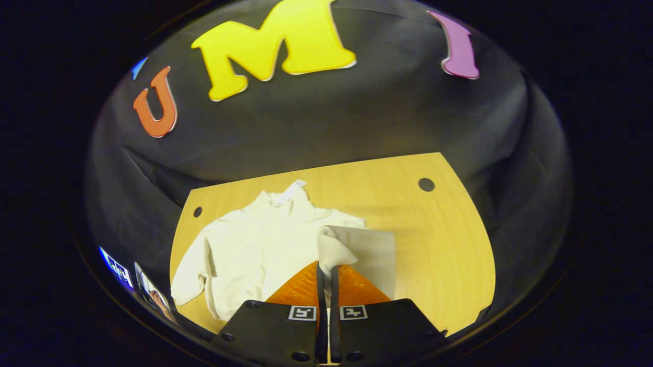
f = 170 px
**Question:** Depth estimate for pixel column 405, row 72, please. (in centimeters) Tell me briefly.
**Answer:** The distance between the lens and pixel column 405, row 72 is 25.8 centimeters.

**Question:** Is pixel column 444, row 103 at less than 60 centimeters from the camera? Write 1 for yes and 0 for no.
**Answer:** 1

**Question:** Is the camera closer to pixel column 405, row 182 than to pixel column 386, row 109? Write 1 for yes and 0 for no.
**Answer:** 0

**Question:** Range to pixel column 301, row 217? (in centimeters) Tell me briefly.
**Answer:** The camera sees pixel column 301, row 217 at a depth of 42.8 centimeters.

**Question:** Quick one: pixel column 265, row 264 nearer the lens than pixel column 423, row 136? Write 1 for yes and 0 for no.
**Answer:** 1

